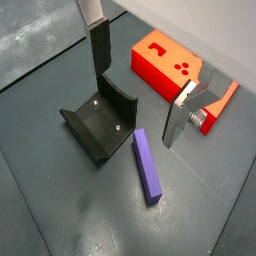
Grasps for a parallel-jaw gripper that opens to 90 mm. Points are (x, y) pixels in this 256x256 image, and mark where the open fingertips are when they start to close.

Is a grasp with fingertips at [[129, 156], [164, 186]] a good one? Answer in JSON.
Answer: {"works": true}

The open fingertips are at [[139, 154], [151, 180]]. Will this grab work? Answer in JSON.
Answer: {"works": false, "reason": "too_narrow"}

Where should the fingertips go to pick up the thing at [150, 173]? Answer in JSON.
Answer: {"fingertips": [[134, 170], [155, 163]]}

